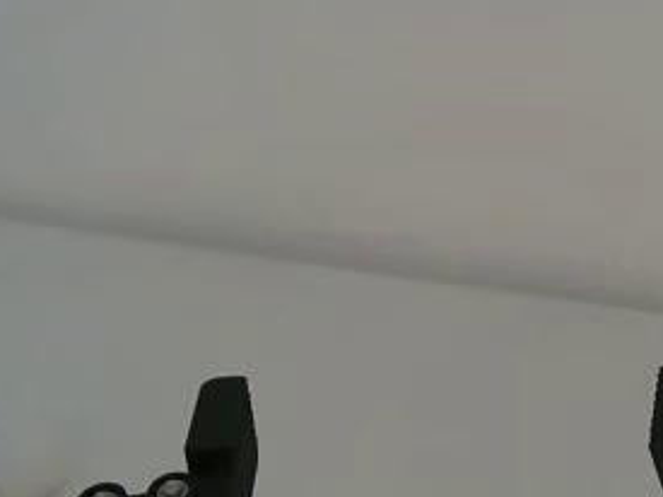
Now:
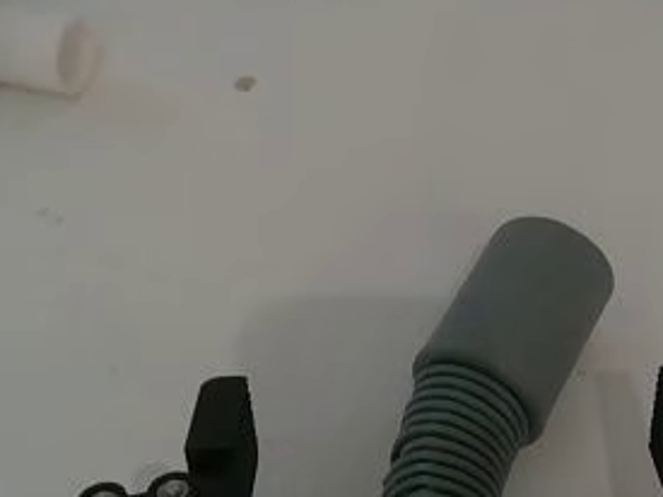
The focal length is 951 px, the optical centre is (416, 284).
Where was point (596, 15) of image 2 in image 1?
[506, 455]
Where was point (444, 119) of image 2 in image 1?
out of view
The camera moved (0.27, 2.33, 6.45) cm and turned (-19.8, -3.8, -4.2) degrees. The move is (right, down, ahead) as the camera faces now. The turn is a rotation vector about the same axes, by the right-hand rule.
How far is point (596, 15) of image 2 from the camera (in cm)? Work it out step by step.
Same point in image 1: (506, 455)
Lens distortion: small
Corrected for the turn = (506, 455) rotated by (19.8, 3.8, 4.2) degrees = (570, 132)
Disparity in y = 132 - 15 = 117 px
Pixels from centre = 132 - 284 = -152 px
Depth = (focal length * move down - pixels from centre * move ahead) / disparity = (951 * 2.33 - (-152) * 6.45) / 117 = (2215.83 - (-980.4)) / 117 = 3196.23 / 117 = 27.3 cm
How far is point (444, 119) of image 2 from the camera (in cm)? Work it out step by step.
Same point in image 1: out of view, so can't triangulate
Depth ~ 24.2 cm
